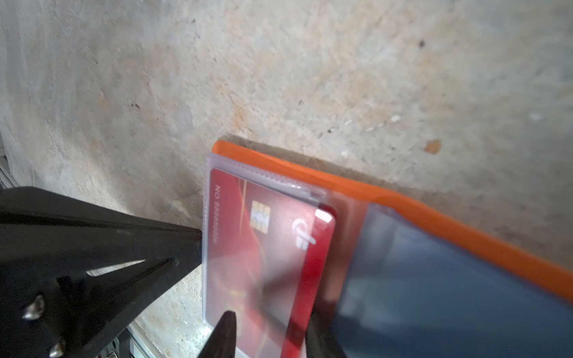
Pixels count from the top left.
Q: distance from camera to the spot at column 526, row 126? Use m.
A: 0.058m
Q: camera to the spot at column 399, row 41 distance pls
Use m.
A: 0.066m
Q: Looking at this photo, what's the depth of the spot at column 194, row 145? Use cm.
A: 11.2cm
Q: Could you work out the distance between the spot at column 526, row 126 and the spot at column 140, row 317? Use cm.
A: 25.7cm
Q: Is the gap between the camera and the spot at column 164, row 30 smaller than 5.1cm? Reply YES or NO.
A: NO
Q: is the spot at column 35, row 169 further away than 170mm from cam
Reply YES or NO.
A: YES
